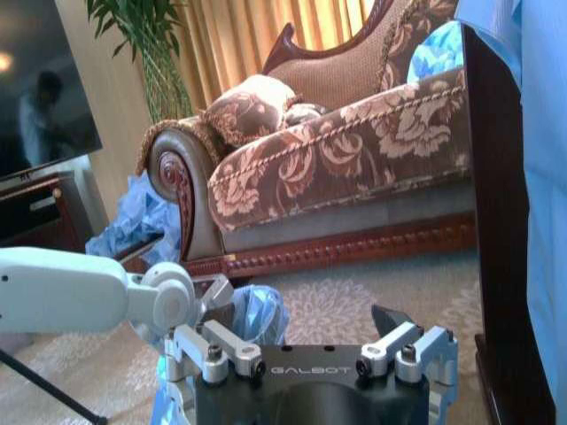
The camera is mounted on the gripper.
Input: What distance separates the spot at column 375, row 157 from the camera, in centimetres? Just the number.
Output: 84.9
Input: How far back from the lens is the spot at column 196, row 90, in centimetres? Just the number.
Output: 291.7
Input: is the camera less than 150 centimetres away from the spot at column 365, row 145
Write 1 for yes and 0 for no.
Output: 1
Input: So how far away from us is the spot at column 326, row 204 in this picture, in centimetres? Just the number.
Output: 93.7
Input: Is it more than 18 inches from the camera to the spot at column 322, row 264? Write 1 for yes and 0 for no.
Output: 1
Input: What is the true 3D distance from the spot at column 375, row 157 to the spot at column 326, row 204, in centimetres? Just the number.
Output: 18.8
